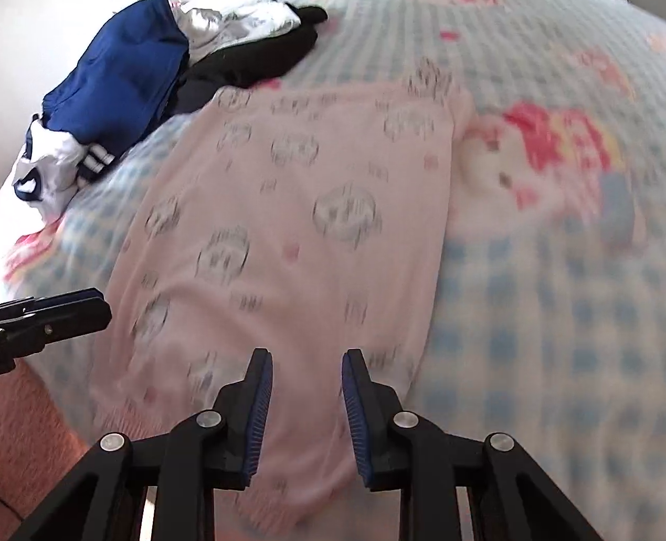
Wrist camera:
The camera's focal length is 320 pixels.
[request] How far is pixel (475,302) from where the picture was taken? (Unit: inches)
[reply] I'd estimate 6.0 inches.
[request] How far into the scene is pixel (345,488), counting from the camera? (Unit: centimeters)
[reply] Looks like 12.8 centimeters.
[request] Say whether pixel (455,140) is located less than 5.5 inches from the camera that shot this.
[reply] no
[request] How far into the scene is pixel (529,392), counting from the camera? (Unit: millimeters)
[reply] Maybe 126 millimeters.
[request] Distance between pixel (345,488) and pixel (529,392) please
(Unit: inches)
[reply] Looks like 3.9 inches.
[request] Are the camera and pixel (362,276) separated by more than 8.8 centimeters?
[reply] yes
